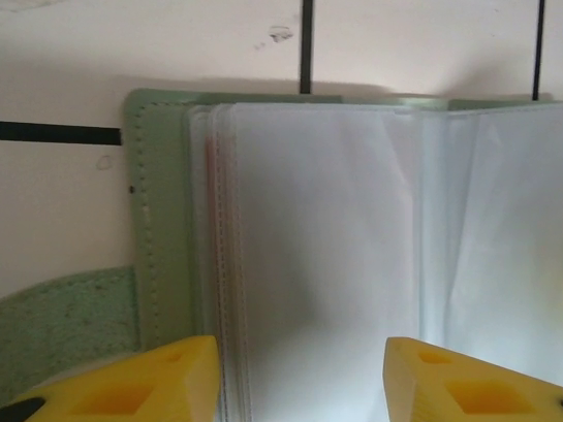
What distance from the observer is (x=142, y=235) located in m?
0.096

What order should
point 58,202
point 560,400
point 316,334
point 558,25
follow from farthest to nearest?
point 558,25, point 316,334, point 58,202, point 560,400

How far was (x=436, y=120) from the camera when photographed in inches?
5.06

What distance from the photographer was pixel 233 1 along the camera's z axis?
104 mm

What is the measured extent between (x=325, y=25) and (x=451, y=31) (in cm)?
4.8

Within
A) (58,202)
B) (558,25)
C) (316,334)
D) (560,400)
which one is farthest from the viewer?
(558,25)

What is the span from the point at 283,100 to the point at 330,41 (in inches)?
0.90

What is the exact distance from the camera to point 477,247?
132mm

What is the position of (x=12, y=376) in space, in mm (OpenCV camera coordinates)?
(-60, 37, 92)

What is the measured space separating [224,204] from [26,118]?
0.047 meters

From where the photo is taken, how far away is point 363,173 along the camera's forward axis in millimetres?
116

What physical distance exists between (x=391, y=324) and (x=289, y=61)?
0.084 meters

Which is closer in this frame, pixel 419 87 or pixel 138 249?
pixel 138 249

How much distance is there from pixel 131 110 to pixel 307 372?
0.083 m

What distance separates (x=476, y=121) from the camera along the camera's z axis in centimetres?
12.7

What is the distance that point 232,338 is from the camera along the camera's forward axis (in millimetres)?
106

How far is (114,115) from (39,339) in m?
0.054

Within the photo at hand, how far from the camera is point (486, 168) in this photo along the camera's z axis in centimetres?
12.7

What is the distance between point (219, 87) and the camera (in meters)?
0.104

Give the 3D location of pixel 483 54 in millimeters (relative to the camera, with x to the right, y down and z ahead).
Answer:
(71, -55, 140)

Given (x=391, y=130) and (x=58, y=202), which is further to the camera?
(x=391, y=130)

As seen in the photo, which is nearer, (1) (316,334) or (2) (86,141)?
(2) (86,141)

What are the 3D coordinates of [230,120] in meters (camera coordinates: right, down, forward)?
(-0.012, -0.022, 0.099)
